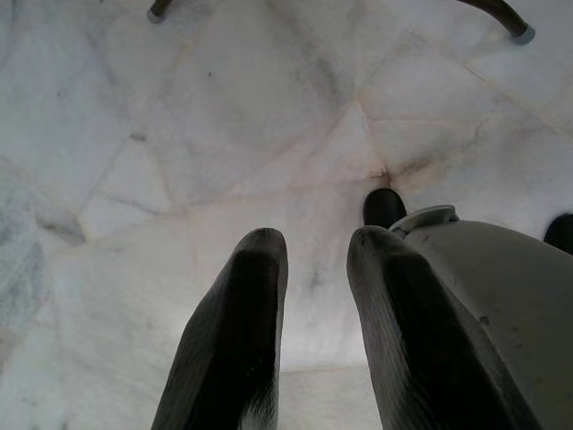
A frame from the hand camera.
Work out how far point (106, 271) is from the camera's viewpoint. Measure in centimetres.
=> 73.4 cm
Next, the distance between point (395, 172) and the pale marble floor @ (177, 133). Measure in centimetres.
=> 39.8 cm
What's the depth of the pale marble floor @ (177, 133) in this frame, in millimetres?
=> 697 mm
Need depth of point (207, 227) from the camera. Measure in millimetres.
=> 692 mm
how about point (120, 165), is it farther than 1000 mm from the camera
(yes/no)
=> No
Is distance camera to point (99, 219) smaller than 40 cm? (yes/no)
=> No
